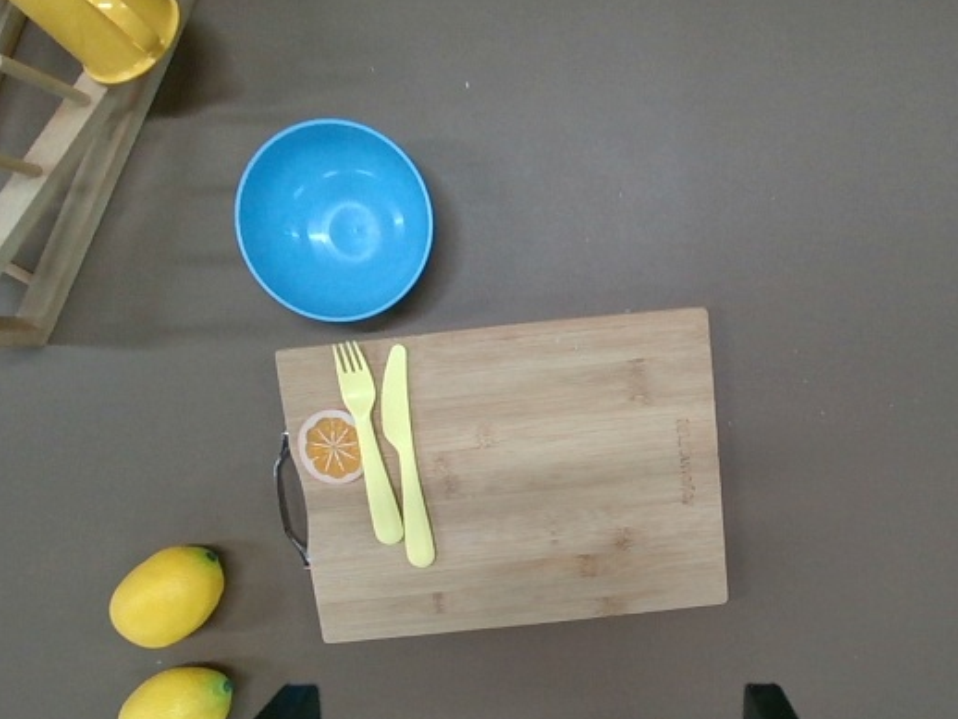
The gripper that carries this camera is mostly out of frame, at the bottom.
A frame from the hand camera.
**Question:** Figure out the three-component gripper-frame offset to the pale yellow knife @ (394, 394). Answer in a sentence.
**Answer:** The move that takes the tool tip to the pale yellow knife @ (394, 394), in its own frame, is 130 mm left, 55 mm up and 384 mm forward.

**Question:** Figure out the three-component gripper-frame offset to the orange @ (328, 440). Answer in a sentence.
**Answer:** The move that takes the tool tip to the orange @ (328, 440), in its own frame, is 182 mm left, 20 mm up and 384 mm forward.

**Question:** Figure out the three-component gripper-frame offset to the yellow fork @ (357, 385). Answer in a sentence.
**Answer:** The move that takes the tool tip to the yellow fork @ (357, 385), in its own frame, is 157 mm left, 62 mm up and 381 mm forward.

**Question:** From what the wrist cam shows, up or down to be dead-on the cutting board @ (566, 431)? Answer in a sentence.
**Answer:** For the jaws to point directly at the cutting board @ (566, 431), the camera frame direction is up.

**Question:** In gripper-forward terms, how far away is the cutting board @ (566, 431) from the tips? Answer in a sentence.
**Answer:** The along-axis distance from the fingertips to the cutting board @ (566, 431) works out to 393 mm.

